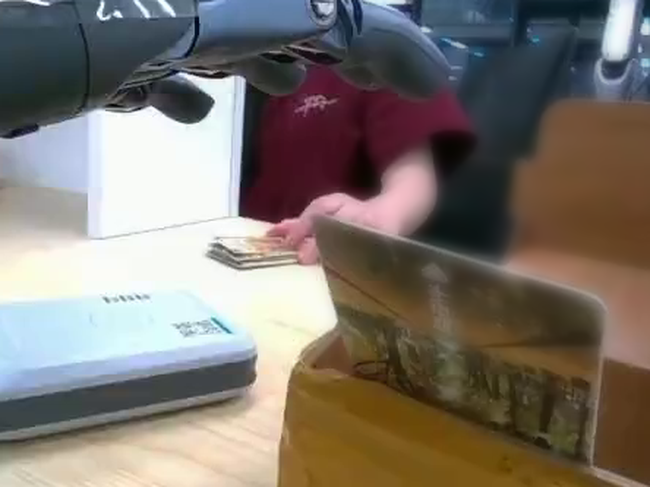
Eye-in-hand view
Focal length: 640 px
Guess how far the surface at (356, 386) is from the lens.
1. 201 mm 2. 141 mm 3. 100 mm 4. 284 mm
2
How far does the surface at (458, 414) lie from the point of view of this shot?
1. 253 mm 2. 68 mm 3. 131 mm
3
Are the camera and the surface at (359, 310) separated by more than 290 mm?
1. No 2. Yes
1
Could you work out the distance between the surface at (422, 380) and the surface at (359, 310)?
19 mm
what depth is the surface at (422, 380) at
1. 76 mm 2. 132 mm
2
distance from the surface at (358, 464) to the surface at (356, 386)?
17 mm
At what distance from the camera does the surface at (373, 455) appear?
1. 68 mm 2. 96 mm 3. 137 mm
3
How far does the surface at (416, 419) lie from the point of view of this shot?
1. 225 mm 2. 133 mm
2
